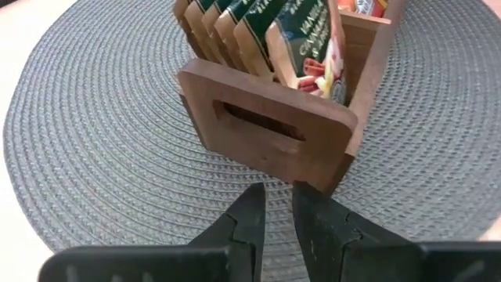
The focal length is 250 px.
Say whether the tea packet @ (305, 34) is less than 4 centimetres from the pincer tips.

no

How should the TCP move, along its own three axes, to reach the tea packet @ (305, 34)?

right: 1.0 centimetres; up: 6.2 centimetres; forward: 0.7 centimetres

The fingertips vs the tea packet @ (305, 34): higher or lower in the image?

lower

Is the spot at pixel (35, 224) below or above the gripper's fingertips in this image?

below

